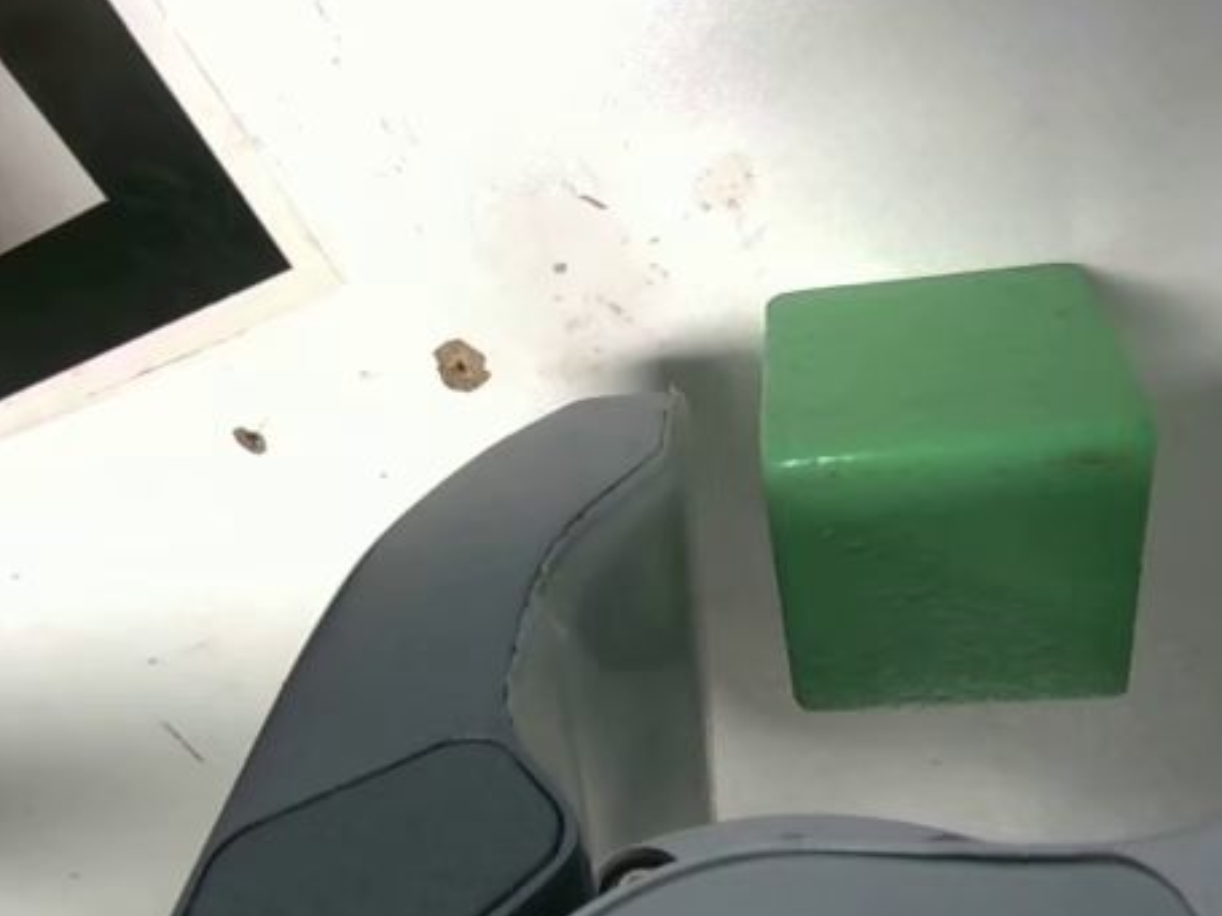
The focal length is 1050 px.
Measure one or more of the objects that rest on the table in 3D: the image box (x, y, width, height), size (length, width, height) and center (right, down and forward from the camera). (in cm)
- green cube: [763, 266, 392, 443], [3.8, 3.2, 4.7], [4.0, 0.1, 12.7] cm

